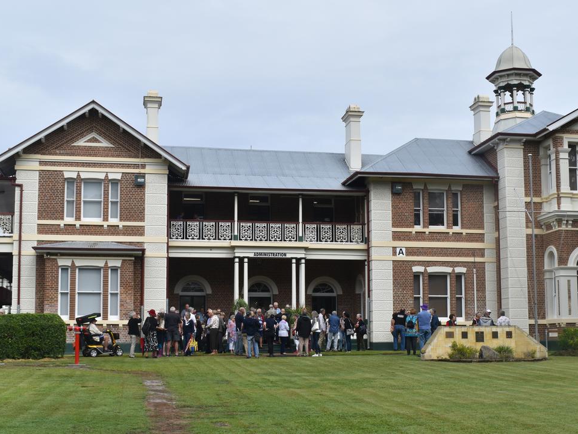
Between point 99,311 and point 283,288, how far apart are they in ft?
25.1

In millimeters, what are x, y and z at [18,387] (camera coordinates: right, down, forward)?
(-4619, 2911, 15046)

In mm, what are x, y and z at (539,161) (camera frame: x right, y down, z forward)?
(9054, -1990, 31176)

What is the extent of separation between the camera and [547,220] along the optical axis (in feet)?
99.2

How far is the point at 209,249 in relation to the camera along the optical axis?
3137 cm

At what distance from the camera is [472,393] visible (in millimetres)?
13839

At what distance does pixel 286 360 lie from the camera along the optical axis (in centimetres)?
2306

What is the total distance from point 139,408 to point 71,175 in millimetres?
18992

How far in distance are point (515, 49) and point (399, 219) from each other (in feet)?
31.1

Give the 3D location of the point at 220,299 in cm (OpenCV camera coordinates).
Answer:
(-259, 314, 3316)

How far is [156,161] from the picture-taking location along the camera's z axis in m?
30.2

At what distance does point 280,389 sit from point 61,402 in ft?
12.1

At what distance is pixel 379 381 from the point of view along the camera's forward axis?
1614 centimetres

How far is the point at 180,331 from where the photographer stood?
84.8ft

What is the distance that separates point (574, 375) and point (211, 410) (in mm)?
8499

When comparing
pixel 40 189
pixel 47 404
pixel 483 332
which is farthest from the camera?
pixel 40 189

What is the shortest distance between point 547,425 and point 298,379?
713cm

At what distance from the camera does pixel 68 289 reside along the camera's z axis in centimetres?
2913

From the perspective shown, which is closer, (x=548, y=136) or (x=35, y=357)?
(x=35, y=357)

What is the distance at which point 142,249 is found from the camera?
2904 cm

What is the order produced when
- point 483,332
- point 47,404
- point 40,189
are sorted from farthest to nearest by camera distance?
point 40,189 → point 483,332 → point 47,404

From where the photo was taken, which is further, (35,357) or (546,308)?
(546,308)

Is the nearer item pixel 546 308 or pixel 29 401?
pixel 29 401
